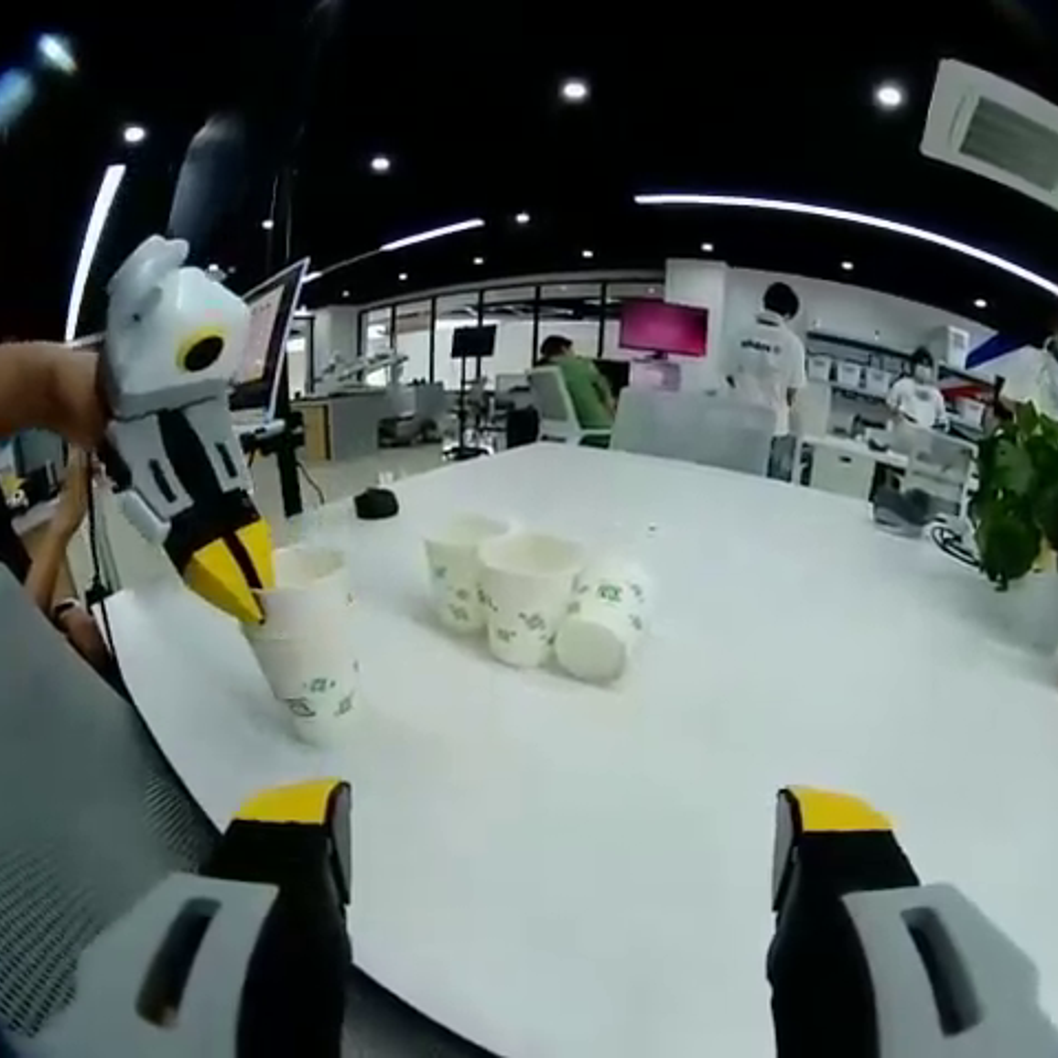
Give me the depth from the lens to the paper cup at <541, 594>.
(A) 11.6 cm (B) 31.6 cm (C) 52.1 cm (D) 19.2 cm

(B) 31.6 cm

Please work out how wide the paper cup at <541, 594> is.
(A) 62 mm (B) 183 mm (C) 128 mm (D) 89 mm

(A) 62 mm

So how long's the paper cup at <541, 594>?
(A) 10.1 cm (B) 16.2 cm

(A) 10.1 cm

